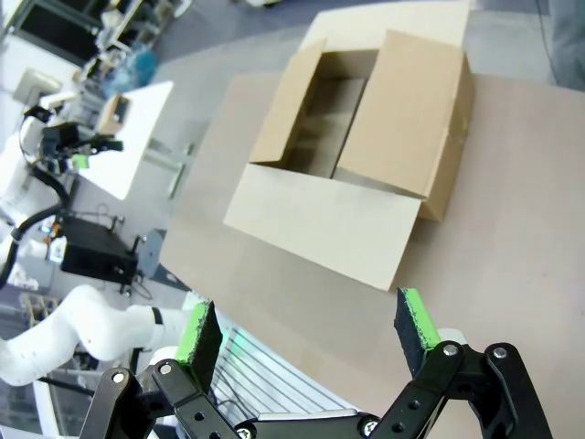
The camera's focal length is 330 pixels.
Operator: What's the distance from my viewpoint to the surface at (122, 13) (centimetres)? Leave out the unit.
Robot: 369.0
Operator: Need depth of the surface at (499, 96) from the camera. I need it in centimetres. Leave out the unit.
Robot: 44.7
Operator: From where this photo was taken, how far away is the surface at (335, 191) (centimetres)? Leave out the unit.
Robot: 47.2
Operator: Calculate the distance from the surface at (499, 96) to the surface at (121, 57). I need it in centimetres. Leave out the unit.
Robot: 462.6
